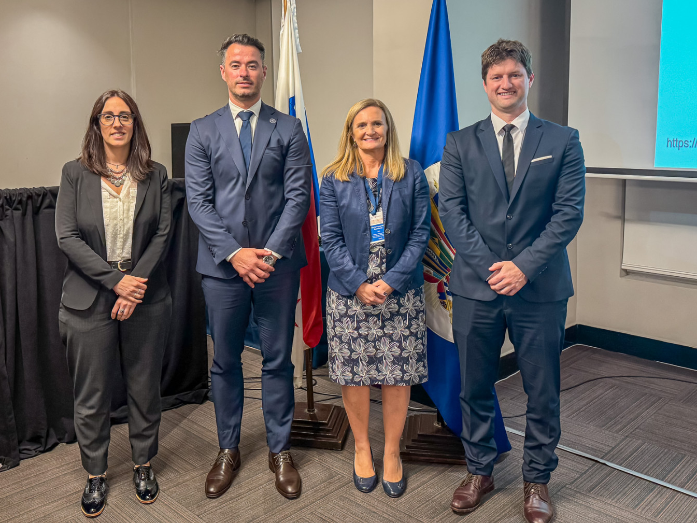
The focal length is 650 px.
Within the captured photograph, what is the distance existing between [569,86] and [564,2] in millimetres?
627

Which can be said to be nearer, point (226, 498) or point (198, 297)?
point (226, 498)

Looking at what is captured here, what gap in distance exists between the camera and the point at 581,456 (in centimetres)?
308

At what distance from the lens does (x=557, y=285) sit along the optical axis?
8.12 ft

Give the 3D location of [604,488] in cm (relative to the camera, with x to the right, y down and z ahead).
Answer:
(107, 95, 279)

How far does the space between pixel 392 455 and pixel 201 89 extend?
4579 millimetres

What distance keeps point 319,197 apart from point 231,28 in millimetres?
4406

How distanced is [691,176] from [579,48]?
988mm

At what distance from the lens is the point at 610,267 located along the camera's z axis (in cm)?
436

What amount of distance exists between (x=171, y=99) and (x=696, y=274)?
453 cm

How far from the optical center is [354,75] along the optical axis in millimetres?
5850

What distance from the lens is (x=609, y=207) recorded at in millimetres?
4284

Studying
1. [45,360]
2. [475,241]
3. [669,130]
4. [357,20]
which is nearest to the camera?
[475,241]

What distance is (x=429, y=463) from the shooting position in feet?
9.87

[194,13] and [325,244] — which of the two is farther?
[194,13]

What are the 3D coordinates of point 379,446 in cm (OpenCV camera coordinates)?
(15, 89, 315)

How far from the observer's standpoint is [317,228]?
327 cm

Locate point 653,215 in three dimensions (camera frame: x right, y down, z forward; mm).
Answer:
(1852, -278, 4069)

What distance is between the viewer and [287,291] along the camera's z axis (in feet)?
9.05

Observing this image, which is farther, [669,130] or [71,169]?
[669,130]

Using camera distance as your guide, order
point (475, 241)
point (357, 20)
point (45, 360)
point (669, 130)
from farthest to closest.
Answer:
1. point (357, 20)
2. point (669, 130)
3. point (45, 360)
4. point (475, 241)

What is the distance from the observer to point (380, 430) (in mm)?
3327

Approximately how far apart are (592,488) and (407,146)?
74.5 inches
